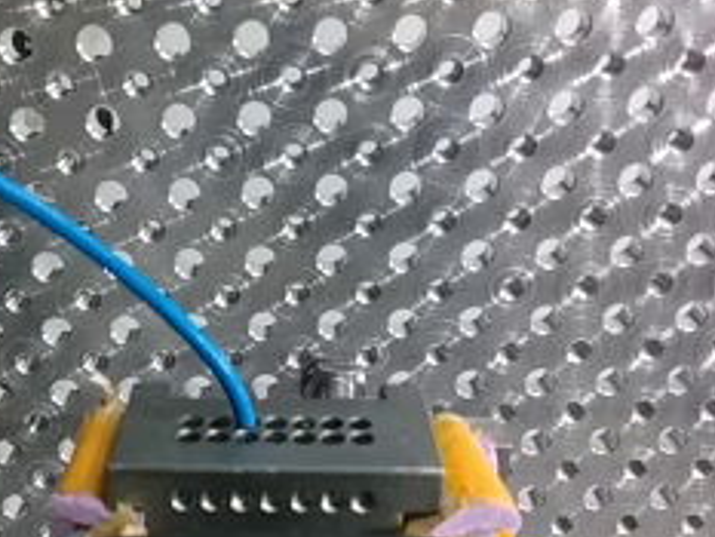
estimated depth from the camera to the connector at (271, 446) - 4.8 inches
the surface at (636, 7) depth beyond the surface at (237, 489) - 4.7 inches
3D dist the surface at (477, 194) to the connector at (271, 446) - 5.8 inches
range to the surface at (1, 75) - 9.2 inches
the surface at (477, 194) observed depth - 10.1 inches
